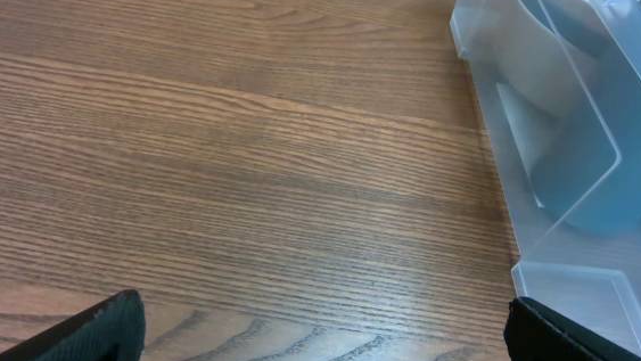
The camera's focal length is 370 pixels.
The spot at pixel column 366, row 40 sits 0.34 meters from the camera.
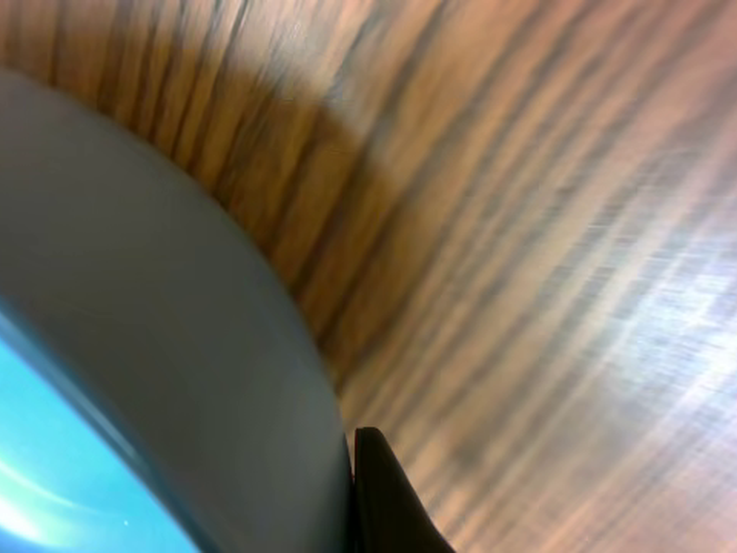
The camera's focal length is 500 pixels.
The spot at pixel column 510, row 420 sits 0.11 meters from the camera.
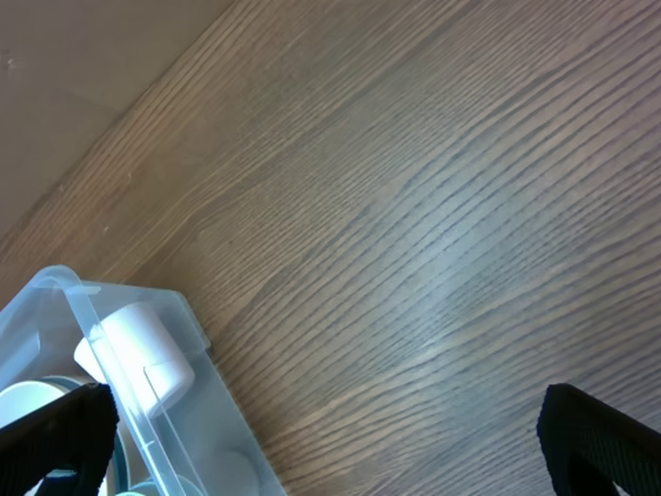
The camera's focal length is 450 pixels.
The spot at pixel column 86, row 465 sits 0.08 meters from the camera.
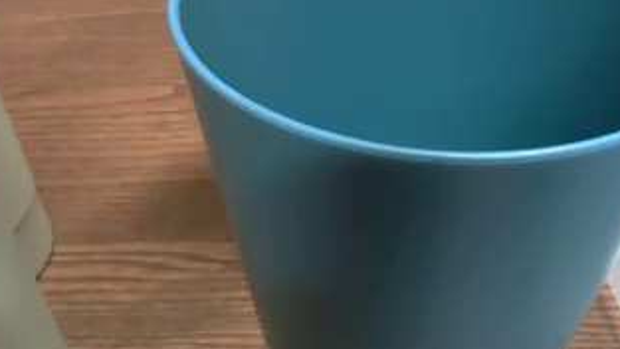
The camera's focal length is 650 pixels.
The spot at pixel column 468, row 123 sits 0.16 meters from the camera.
